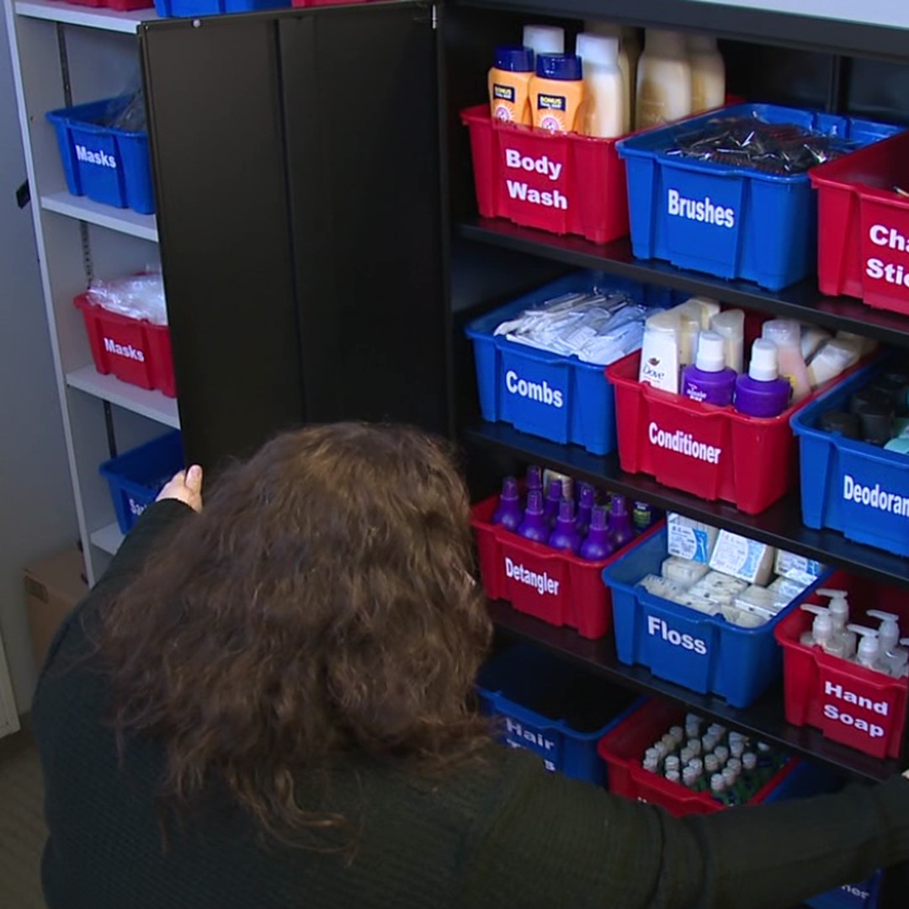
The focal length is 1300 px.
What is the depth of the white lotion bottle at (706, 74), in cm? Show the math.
Opposite edges: (703, 35), (710, 111)
Real span ~ 12.3 cm
Span in the image = sqrt((710 - 703)**2 + (111 - 35)**2) = 76 px
Depth = focal length * real span / span in the image = 1300 * 12.3 / 76 = 210.4 cm
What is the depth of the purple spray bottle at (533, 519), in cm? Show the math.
Opposite edges: (540, 490), (528, 539)
Real span ~ 9.2 cm
Span in the image = sqrt((540 - 528)**2 + (539 - 490)**2) = 50 px
Depth = focal length * real span / span in the image = 1300 * 9.2 / 50 = 239.2 cm
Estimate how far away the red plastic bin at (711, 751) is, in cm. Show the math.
Opposite edges: (607, 733), (764, 799)
Real span ~ 31.7 cm
Span in the image = sqrt((764 - 607)**2 + (799 - 733)**2) = 170 px
Depth = focal length * real span / span in the image = 1300 * 31.7 / 170 = 242.4 cm
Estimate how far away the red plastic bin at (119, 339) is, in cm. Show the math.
Opposite edges: (74, 298), (176, 397)
Real span ~ 28.6 cm
Span in the image = sqrt((176 - 74)**2 + (397 - 298)**2) = 142 px
Depth = focal length * real span / span in the image = 1300 * 28.6 / 142 = 261.8 cm
